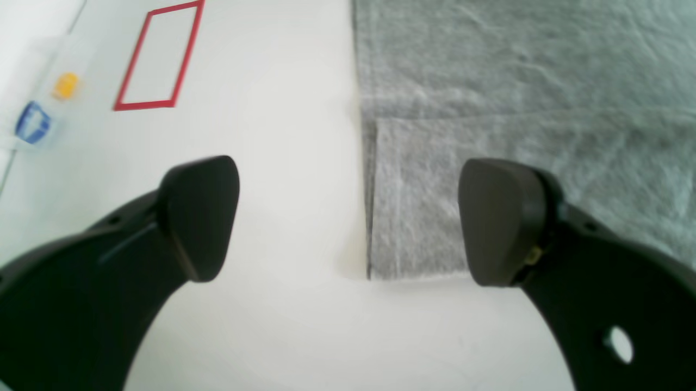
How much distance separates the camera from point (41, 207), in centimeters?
Approx. 31.4 cm.
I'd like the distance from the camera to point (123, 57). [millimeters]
Approx. 375 mm.
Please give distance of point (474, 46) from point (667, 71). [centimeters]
Approx. 14.5 cm.
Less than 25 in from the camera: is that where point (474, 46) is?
Yep.
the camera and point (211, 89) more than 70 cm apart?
Nope.
